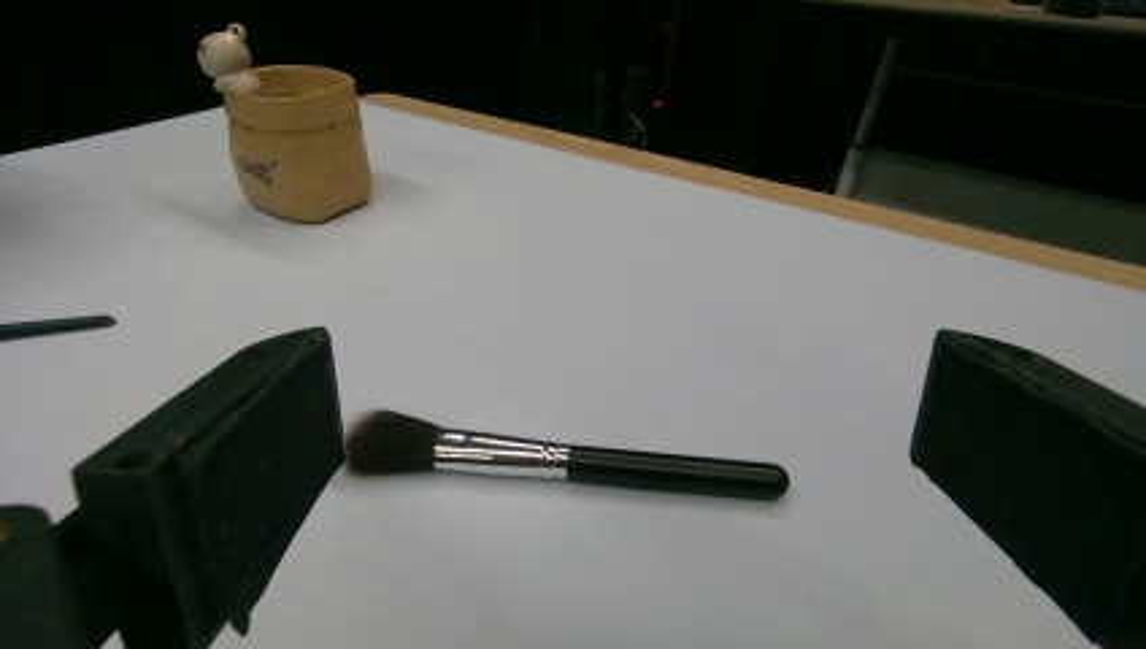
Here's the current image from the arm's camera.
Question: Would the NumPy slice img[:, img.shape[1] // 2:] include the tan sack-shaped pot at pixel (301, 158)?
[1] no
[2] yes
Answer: [1]

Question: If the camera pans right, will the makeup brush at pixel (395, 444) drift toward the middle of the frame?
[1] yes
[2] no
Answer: [2]

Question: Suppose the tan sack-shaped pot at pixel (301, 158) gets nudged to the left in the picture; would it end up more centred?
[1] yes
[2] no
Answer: [2]

